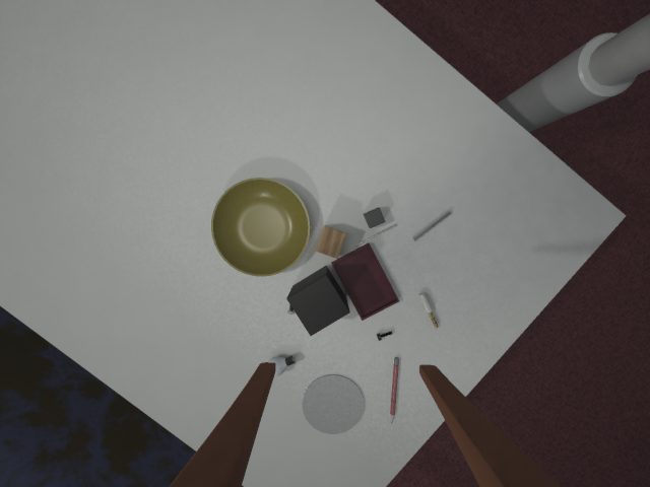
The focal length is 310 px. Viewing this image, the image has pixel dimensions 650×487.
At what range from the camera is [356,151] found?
1.563 feet

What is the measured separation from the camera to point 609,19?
1.15 m

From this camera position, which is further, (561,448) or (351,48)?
(561,448)

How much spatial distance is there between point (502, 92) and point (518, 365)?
1.10 m

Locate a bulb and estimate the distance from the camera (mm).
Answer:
[282, 363], 481 mm

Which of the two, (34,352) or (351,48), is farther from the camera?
(34,352)

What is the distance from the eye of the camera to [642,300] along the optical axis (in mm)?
1235

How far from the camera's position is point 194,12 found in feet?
1.51

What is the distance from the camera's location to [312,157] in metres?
0.48

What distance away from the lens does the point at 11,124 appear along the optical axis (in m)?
0.48

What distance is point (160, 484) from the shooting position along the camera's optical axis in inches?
23.54

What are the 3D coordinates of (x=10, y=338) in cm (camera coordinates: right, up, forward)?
(-65.7, -19.9, 63.8)

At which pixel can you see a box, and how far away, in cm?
(318, 300), 41.2 cm

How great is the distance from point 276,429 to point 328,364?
0.471ft

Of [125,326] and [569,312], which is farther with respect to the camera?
[569,312]

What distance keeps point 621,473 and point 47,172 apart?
2.17 metres

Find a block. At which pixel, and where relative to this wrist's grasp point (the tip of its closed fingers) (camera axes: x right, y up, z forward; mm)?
(331,241), offset (0, 56, 315)

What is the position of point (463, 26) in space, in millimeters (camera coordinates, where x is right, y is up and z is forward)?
(524, 820, 1154)

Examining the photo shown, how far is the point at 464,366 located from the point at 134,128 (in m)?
0.65

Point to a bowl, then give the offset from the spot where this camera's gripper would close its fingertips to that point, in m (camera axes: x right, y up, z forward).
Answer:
(260,226), offset (-0.112, 0.081, 0.350)

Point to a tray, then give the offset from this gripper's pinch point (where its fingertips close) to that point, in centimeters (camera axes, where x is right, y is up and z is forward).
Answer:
(365, 281), offset (5.5, -0.7, 35.8)

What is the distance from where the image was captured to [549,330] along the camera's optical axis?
4.093ft

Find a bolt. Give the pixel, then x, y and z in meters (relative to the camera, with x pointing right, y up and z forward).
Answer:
(383, 335), at (0.094, -0.148, 0.493)
